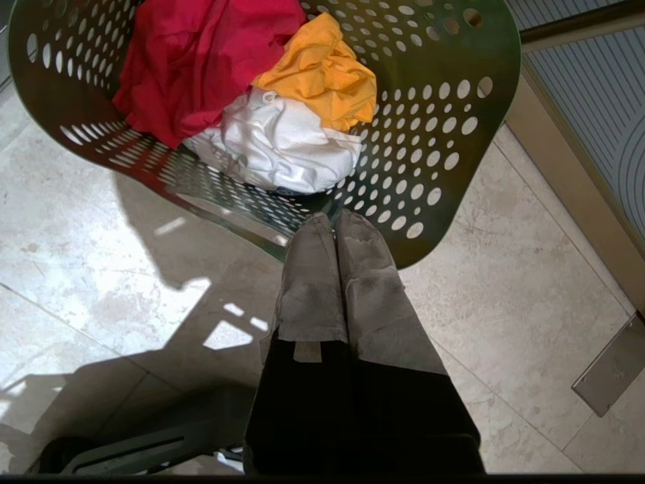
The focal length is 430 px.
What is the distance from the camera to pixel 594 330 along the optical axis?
1143 mm

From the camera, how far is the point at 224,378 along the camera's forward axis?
69.3 cm

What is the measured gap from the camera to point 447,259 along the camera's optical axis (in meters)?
0.978

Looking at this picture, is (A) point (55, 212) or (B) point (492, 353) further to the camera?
(B) point (492, 353)

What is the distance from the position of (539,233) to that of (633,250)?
0.687 ft

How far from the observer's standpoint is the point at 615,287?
1.155m

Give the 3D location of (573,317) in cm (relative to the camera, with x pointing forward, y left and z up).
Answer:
(111.3, -62.7, -19.0)

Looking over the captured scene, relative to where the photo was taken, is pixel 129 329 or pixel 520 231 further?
pixel 520 231

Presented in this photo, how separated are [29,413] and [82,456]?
10.3cm

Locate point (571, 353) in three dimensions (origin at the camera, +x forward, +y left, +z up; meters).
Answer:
(1.124, -0.629, -0.284)

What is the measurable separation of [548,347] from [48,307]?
1.088 metres

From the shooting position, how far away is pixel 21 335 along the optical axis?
602 mm

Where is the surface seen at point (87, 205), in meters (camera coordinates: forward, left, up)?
(0.623, 0.352, 0.055)

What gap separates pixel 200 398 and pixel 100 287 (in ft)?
0.761

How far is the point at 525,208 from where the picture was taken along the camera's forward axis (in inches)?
40.87

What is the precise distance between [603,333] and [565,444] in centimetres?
30.4

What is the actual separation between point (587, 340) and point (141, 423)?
1076mm

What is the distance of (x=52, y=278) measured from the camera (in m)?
0.612

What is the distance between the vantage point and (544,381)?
1.099 meters

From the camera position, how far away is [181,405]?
66.7 cm
